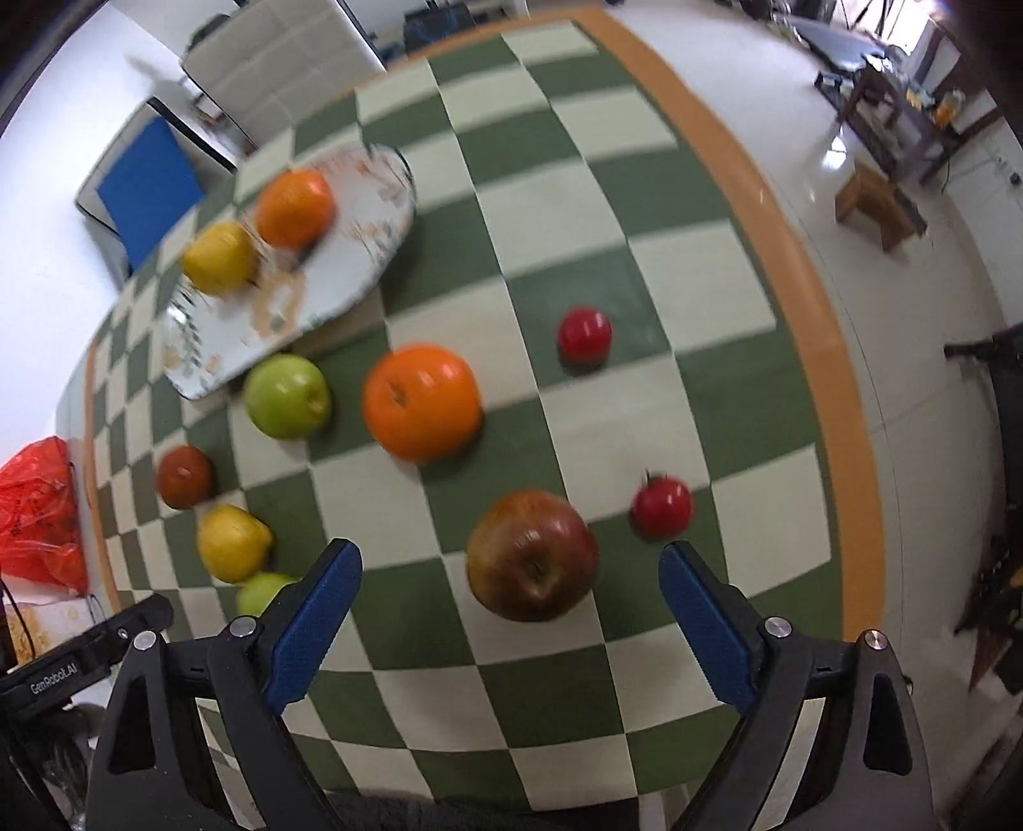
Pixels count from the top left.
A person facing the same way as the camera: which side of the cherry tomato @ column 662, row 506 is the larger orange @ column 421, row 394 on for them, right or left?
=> left
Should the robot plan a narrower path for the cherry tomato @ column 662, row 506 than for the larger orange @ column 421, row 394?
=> yes
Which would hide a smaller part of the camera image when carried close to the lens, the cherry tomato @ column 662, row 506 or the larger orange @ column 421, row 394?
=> the cherry tomato
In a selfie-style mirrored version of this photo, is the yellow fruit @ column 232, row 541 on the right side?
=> yes
